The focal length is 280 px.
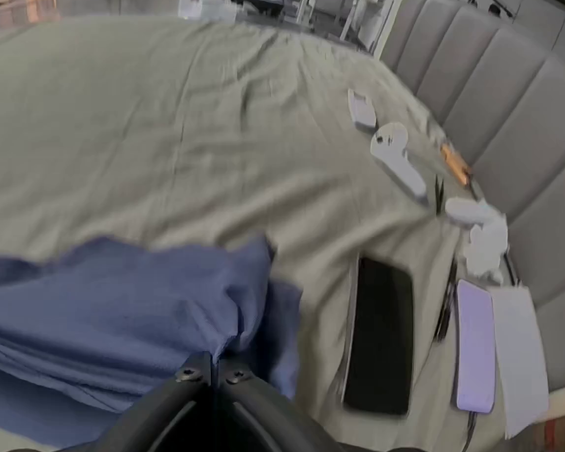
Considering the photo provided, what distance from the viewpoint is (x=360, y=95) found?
23.20 inches

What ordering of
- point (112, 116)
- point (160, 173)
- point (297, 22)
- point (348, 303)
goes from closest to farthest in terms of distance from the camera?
point (348, 303)
point (160, 173)
point (112, 116)
point (297, 22)

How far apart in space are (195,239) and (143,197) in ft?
0.242

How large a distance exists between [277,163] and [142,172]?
6.54 inches

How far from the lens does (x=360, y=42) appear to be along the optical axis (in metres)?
3.284

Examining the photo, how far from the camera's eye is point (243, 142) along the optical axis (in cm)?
35.9

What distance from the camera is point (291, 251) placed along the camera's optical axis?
27.5cm

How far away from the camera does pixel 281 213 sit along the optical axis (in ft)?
0.990

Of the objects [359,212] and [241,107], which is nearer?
[359,212]

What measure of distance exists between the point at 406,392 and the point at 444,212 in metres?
0.299

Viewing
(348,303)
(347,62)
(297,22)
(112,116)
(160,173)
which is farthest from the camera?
(297,22)

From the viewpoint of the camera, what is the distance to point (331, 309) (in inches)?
9.88

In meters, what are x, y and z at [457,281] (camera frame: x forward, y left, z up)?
(0.328, -0.236, -0.068)

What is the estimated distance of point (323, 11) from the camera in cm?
421.2

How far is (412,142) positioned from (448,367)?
16.72 inches

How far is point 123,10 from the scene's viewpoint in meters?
2.482

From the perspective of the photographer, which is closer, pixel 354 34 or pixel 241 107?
pixel 241 107

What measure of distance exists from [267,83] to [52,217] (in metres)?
0.441

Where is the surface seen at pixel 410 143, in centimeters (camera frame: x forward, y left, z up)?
(52.1, -26.2, 16.3)

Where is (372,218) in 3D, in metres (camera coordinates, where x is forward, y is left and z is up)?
(0.344, -0.113, 0.010)

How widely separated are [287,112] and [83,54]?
472 millimetres

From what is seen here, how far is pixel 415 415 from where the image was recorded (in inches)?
8.31

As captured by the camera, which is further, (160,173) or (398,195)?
(398,195)
